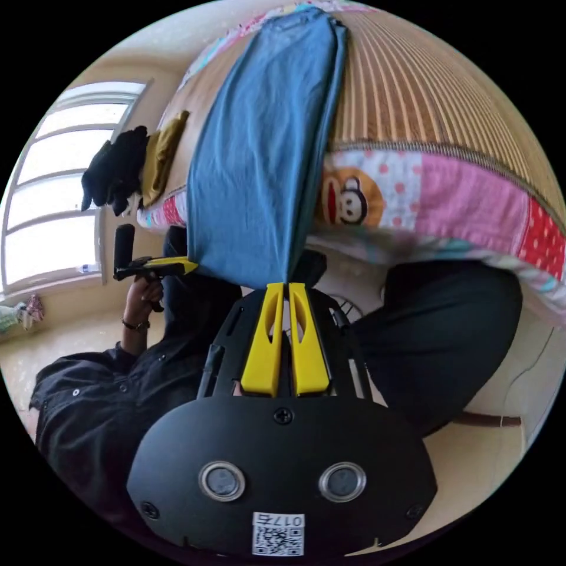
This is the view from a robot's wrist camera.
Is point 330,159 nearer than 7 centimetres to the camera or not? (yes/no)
No.
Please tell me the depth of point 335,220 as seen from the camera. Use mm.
157 millimetres.
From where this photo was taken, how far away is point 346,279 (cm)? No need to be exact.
71 centimetres.
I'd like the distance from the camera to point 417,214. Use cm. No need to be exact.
10 centimetres.
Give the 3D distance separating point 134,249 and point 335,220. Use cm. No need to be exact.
158 centimetres.
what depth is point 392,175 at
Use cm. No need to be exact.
10 centimetres.
